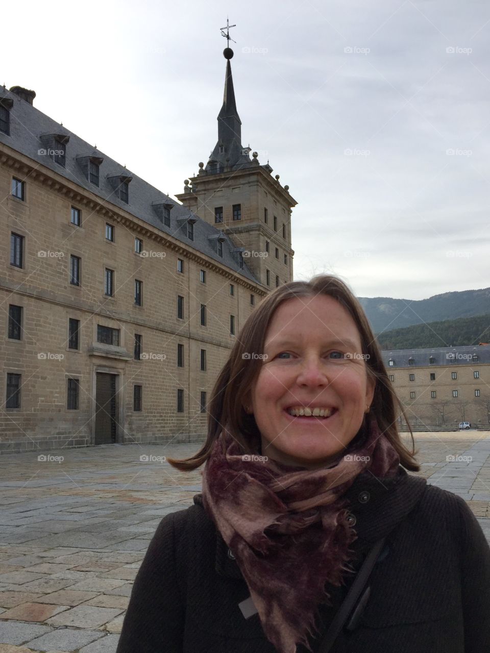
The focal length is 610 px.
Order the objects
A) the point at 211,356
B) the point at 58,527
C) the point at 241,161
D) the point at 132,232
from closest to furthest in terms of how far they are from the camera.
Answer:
1. the point at 58,527
2. the point at 132,232
3. the point at 211,356
4. the point at 241,161

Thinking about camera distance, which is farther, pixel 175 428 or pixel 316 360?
pixel 175 428

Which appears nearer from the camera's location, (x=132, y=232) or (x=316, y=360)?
(x=316, y=360)

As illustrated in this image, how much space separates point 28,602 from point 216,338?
117ft

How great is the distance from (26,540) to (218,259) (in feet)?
120

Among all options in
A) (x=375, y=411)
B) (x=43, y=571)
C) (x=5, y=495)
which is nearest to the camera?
(x=375, y=411)

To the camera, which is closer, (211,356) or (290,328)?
(290,328)

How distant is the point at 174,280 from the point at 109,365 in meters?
8.42

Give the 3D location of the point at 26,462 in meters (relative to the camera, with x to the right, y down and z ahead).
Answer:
(-6.70, 4.18, 18.61)

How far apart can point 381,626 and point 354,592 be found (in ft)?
0.32

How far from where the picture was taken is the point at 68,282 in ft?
86.4

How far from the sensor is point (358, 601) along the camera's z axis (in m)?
1.42

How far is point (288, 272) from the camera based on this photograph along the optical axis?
53.9 meters

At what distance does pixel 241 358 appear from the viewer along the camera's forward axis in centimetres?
177

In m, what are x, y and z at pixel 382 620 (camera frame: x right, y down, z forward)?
(0.32, 0.69, 1.42)

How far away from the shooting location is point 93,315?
27891 millimetres

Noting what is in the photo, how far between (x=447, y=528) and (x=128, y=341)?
98.0ft

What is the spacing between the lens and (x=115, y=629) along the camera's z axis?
370 centimetres

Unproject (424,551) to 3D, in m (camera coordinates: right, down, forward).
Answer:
(0.45, 0.56, 1.50)

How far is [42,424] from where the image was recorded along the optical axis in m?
24.0

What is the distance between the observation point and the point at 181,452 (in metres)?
23.7

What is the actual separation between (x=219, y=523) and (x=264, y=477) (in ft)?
0.55

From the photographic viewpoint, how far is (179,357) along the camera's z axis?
35.8 m
